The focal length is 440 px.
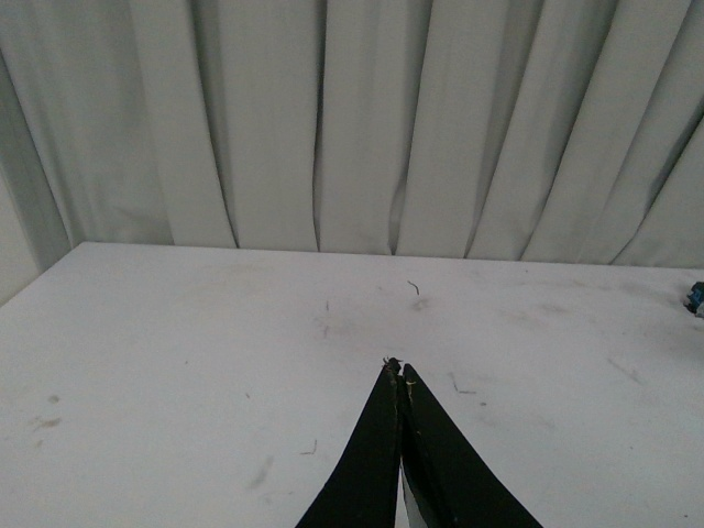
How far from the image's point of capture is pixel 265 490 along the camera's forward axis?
13.54 inches

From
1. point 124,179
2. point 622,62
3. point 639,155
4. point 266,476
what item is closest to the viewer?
point 266,476

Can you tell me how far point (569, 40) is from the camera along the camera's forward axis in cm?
48.6

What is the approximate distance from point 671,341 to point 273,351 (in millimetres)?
476

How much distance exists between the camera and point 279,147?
56.4cm

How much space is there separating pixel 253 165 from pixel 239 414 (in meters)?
0.325

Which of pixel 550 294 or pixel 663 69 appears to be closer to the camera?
pixel 663 69

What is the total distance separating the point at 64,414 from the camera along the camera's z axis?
399mm

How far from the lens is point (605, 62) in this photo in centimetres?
48.9

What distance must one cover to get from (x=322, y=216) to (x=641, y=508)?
18.80 inches

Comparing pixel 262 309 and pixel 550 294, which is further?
pixel 550 294

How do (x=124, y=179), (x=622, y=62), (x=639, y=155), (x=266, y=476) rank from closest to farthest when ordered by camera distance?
1. (x=266, y=476)
2. (x=622, y=62)
3. (x=639, y=155)
4. (x=124, y=179)

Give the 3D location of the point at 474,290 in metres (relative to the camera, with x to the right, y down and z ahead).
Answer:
(0.168, 0.028, 0.602)

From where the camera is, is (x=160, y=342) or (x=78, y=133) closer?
(x=160, y=342)

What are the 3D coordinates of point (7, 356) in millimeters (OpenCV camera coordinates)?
(-367, 92, 462)

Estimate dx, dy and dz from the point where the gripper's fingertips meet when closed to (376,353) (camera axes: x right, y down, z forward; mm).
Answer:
(19, 70, 385)

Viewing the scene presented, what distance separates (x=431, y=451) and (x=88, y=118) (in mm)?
635

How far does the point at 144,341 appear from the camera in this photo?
1.608ft

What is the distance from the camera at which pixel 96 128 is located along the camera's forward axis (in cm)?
56.3

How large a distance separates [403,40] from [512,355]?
0.372 meters

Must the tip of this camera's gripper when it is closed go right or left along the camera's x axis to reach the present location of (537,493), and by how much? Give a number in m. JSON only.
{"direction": "right", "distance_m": 0.141}

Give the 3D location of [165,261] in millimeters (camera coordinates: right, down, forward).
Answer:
(-272, -14, 639)

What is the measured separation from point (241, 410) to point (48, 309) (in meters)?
0.305

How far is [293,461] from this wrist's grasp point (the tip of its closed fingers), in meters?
0.305

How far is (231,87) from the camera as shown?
20.45 inches

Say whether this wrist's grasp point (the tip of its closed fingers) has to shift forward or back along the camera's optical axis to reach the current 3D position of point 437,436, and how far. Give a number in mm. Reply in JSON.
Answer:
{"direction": "back", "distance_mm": 27}

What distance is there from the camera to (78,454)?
14.33 inches
